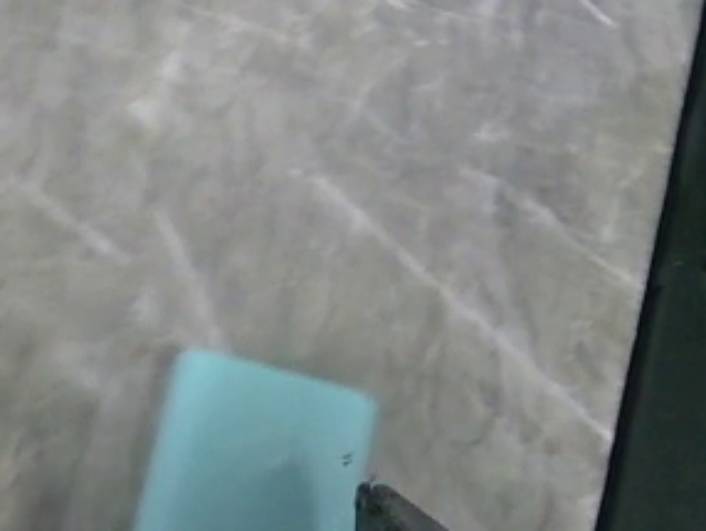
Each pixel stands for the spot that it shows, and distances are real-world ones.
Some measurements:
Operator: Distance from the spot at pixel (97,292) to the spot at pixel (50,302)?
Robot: around 1.1 centimeters
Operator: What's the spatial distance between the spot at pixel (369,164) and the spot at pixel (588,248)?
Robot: around 5.9 centimeters
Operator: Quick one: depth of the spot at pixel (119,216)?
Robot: around 22.1 centimeters
